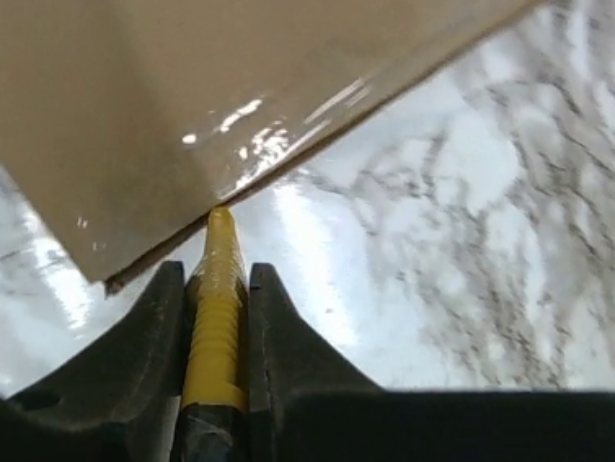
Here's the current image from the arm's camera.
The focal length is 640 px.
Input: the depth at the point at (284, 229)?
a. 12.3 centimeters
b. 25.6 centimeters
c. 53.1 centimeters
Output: b
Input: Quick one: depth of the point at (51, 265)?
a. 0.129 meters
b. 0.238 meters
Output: b
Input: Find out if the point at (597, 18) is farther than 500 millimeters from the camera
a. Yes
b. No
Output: b
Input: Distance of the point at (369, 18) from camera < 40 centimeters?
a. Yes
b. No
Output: a
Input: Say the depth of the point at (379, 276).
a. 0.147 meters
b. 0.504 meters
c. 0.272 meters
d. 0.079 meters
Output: c
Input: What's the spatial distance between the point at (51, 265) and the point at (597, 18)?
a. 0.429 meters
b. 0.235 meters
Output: b
